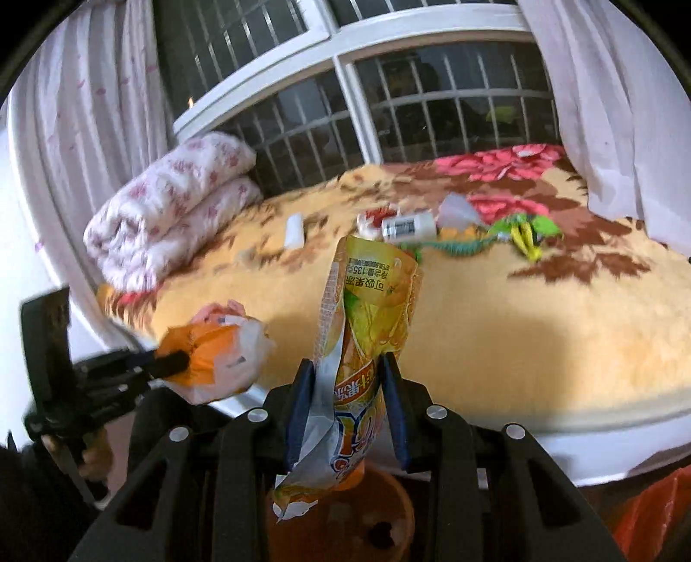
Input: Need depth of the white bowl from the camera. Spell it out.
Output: not in this picture
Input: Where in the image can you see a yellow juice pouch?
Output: (367, 311)
